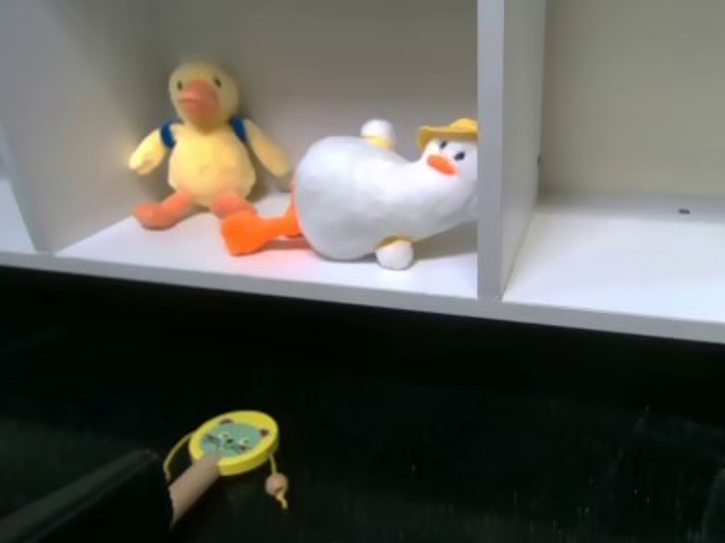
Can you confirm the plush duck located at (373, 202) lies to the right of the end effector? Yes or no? no
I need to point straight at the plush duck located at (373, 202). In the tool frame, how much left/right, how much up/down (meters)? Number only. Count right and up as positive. [-0.046, -0.042]
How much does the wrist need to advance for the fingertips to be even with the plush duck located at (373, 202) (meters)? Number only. 0.250
